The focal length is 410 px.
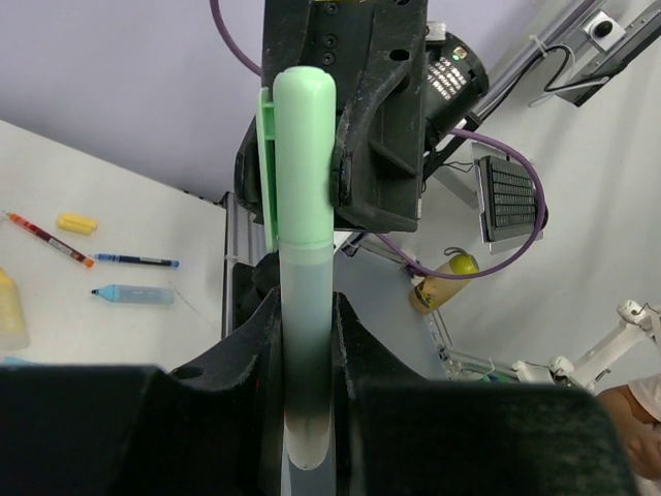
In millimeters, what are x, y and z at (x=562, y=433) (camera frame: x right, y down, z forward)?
(20, 16, 34)

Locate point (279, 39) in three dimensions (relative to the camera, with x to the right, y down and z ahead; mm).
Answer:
(-19, -82, 157)

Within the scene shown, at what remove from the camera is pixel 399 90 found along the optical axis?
16.1cm

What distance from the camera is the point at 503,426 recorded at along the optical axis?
0.106 ft

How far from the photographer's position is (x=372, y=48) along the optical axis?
14.9 centimetres

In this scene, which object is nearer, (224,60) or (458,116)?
(458,116)

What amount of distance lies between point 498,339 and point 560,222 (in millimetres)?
609

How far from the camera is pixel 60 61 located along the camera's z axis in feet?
1.948

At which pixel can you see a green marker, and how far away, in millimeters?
(306, 186), 94 millimeters

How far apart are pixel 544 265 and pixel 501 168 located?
0.721m

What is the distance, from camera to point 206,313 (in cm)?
59.7

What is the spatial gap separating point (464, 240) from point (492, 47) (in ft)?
1.789

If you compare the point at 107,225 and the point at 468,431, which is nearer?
the point at 468,431

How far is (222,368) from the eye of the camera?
0.256ft

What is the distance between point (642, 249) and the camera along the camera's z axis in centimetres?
132.3

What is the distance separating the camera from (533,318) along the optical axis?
153.3 cm

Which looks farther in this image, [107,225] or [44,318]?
[107,225]

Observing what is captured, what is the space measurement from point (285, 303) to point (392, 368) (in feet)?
0.130

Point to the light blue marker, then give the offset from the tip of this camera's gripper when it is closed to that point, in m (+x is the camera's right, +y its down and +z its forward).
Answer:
(134, 295), offset (-0.251, 0.041, 0.382)
